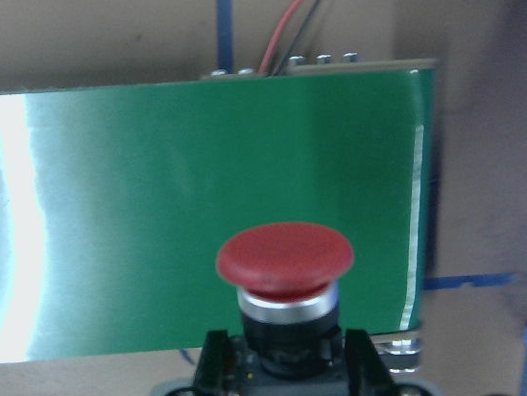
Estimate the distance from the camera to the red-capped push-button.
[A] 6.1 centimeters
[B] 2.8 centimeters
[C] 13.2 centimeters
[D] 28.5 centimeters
[C]

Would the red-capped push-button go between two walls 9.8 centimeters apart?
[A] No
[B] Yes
[B]

